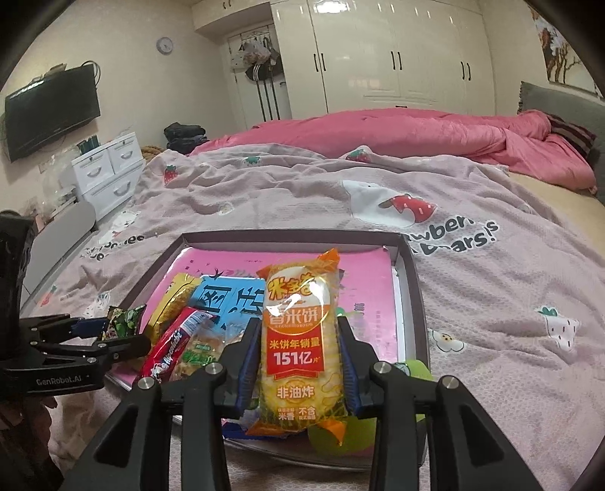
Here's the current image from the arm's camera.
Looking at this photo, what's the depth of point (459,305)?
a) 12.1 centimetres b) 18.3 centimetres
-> b)
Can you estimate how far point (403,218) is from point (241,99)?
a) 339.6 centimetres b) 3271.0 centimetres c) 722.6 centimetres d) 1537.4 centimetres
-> a)
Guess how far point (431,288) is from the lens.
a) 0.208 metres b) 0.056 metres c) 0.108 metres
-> a)
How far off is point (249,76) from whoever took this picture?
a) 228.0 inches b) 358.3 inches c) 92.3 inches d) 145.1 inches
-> c)
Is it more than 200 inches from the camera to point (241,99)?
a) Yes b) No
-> b)
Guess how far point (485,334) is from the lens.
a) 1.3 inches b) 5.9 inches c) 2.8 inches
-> b)
